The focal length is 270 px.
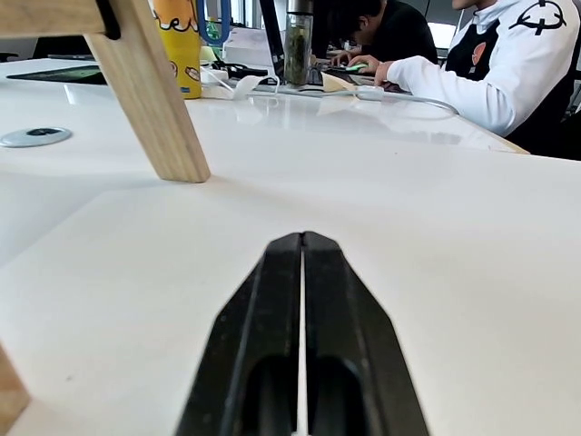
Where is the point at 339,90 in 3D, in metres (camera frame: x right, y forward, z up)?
(0.105, 0.680, 0.344)

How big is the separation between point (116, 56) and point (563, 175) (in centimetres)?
40.8

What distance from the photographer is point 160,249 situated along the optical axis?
0.472ft

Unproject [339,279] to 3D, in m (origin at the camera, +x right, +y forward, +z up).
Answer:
(0.011, 0.070, -0.012)

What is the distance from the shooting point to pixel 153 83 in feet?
0.540

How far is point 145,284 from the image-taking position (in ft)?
0.402

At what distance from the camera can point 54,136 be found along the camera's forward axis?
10.38 inches

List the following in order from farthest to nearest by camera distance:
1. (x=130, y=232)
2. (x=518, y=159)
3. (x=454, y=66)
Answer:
(x=454, y=66), (x=518, y=159), (x=130, y=232)

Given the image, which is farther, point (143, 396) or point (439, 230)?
point (439, 230)

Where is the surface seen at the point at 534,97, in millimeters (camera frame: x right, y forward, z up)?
(508, 584, 283)

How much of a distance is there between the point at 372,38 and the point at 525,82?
0.926 metres

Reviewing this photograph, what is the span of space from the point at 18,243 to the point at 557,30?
92.5cm

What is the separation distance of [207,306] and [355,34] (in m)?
1.518

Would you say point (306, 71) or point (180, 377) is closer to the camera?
point (180, 377)

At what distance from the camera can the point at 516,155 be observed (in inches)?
13.20

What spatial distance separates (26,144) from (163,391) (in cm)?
28.3

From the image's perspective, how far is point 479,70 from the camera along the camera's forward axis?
0.683 m

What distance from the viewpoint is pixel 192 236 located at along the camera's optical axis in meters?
0.155

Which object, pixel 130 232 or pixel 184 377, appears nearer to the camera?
pixel 184 377

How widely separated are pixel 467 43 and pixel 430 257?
90.0cm

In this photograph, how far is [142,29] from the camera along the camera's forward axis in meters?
0.147

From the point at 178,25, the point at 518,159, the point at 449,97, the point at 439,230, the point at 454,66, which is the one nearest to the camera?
the point at 439,230

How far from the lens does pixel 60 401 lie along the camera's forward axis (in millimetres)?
80
